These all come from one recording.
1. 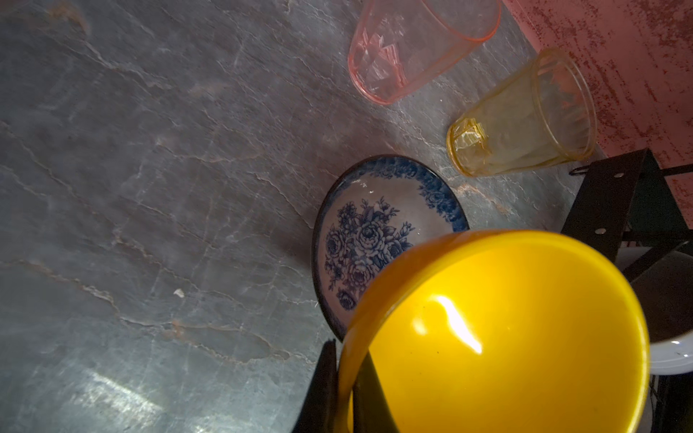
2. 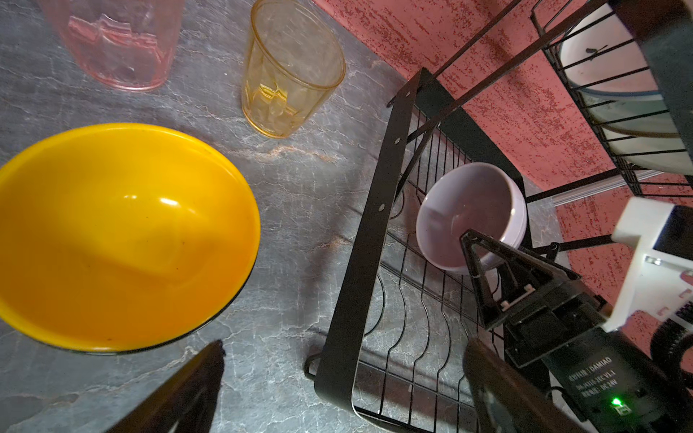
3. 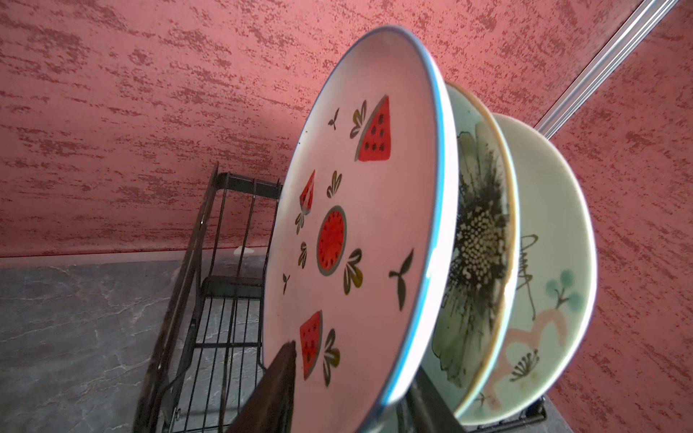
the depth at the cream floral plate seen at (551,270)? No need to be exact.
5in
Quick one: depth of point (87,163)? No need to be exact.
12in
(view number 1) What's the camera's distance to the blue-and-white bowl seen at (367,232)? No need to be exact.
8in
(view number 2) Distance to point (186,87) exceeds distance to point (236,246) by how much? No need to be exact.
3in
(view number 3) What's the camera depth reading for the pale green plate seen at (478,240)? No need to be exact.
4in
